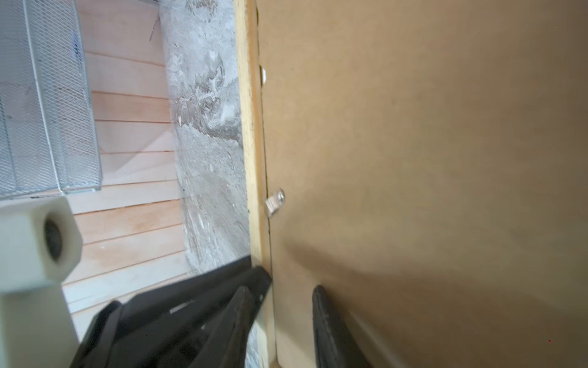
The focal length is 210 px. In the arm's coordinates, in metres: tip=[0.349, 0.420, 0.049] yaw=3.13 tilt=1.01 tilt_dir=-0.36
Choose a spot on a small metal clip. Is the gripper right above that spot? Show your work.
Small metal clip: pixel (274, 202)
Where the gripper would land: (304, 284)
Gap right in the image ≈ -0.024 m
Gap up in the image ≈ 0.035 m
Image right, in the arm's axes = (cos(yaw), sin(yaw)) = (cos(3.13), sin(3.13)) = (-1.000, 0.012)
Image up, in the arm's axes = (-sin(yaw), cos(yaw)) = (-0.012, -1.000)
Move = gap right · image right + gap up · image up = -0.024 · (-1.000, 0.012) + 0.035 · (-0.012, -1.000) = (0.024, -0.035) m
Target = tip + move = (0.349, 0.420) + (0.024, -0.035) = (0.373, 0.385) m
Length of the move = √(0.024² + (-0.035)²) = 0.042 m
Lined up (within 0.02 m)? 0.042 ≥ 0.02, so no
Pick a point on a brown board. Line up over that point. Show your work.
Brown board: pixel (425, 106)
Where the gripper would land: (304, 284)
Gap right in the image ≈ 0.045 m
Gap up in the image ≈ 0.076 m
Image right, in the arm's axes = (cos(yaw), sin(yaw)) = (cos(3.13), sin(3.13)) = (-1.000, 0.012)
Image up, in the arm's axes = (-sin(yaw), cos(yaw)) = (-0.012, -1.000)
Move = gap right · image right + gap up · image up = 0.045 · (-1.000, 0.012) + 0.076 · (-0.012, -1.000) = (-0.046, -0.075) m
Target = tip + move = (0.349, 0.420) + (-0.046, -0.075) = (0.303, 0.345) m
Length of the move = √((-0.046)² + (-0.075)²) = 0.088 m
Lined up to begin with (within 0.02 m)? 0.088 ≥ 0.02, so no
